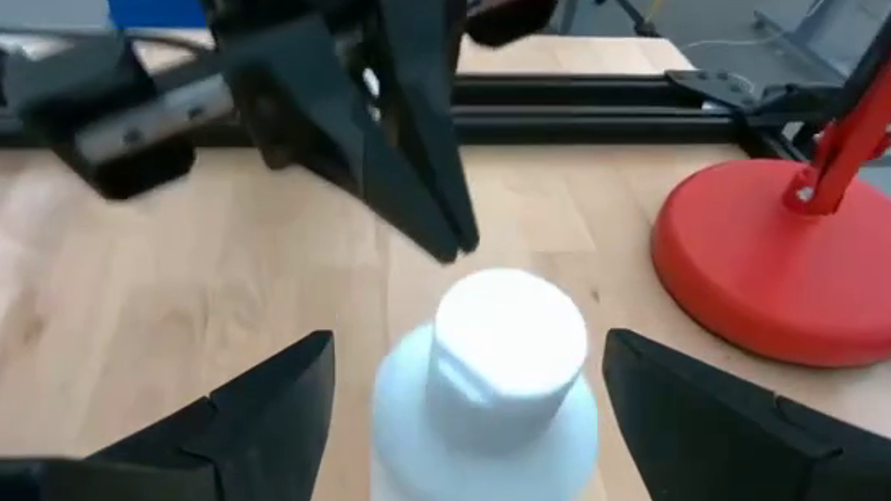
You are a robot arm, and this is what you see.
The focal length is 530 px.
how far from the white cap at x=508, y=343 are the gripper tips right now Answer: Something like 21 mm.
